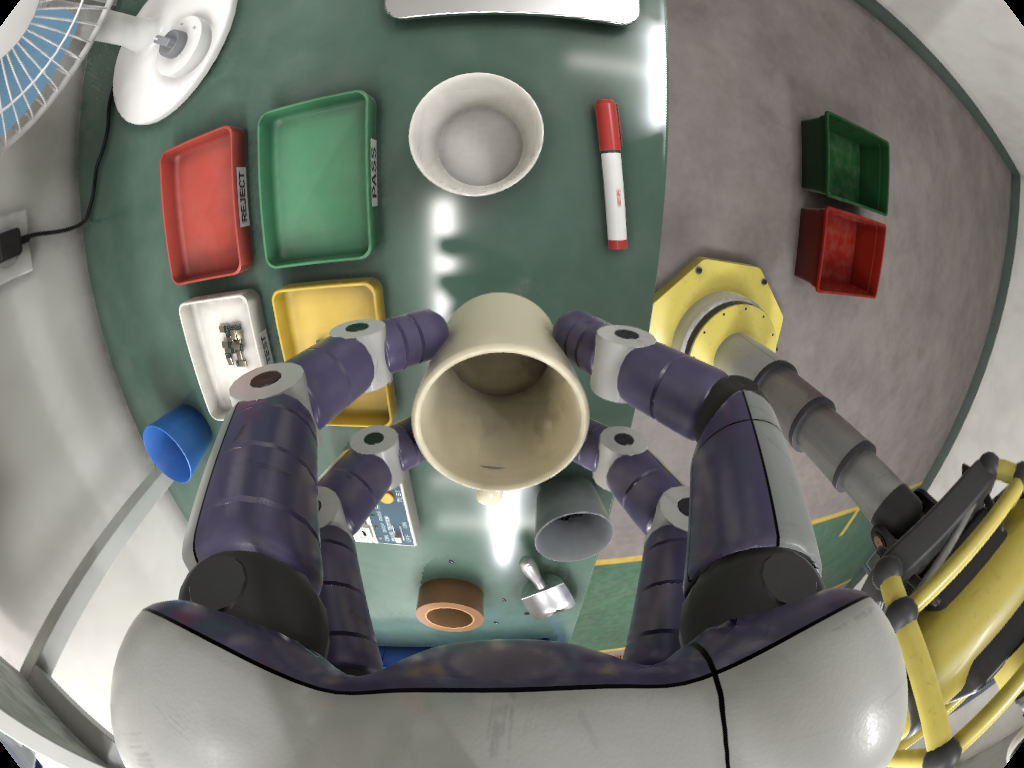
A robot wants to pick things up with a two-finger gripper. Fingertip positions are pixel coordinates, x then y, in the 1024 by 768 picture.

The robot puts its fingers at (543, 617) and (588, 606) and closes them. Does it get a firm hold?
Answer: No

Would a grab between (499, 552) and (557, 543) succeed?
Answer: No

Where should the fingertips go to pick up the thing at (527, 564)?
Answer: [[518, 593], [569, 579]]

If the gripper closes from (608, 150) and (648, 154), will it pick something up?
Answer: No

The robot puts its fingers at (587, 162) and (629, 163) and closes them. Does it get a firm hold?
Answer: Yes

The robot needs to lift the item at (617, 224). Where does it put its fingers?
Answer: [[589, 174], [630, 173]]

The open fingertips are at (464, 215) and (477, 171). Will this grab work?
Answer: Yes

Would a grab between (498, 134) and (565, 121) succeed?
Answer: Yes

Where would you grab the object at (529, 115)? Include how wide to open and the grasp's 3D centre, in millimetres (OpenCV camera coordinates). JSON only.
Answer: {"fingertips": [[407, 163], [442, 150]], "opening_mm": 29, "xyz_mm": [-66, -172, 244]}

